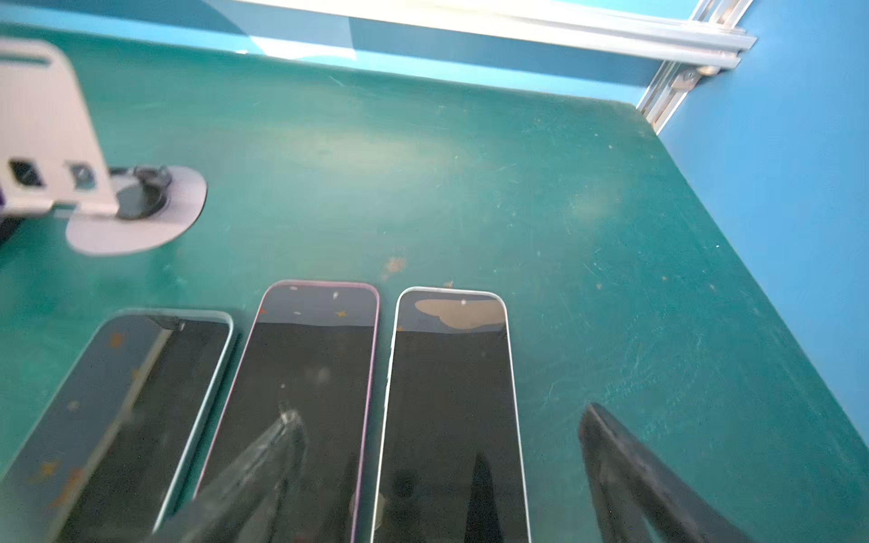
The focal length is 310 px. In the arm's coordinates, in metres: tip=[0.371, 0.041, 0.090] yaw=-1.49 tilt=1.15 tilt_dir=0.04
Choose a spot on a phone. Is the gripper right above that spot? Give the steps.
Phone: pixel (306, 364)
Where the gripper would land: (418, 458)
Offset right in the picture ≈ -0.065 m
Offset up in the picture ≈ 0.041 m
Picture right, in the arm's axes = (cos(yaw), sin(yaw)) = (cos(-1.49), sin(-1.49)) = (0.081, -0.997)
Picture up, in the arm's axes = (-sin(yaw), cos(yaw)) = (0.997, 0.081)
Move = offset right · picture right + offset up · picture up = -0.065 · (0.081, -0.997) + 0.041 · (0.997, 0.081) = (0.036, 0.068) m
Target = tip + move = (0.371, 0.041) + (0.036, 0.068) = (0.407, 0.109) m
Distance to move = √(0.036² + 0.068²) = 0.077 m
Lined up (within 0.02 m)? 0.077 ≥ 0.02, so no
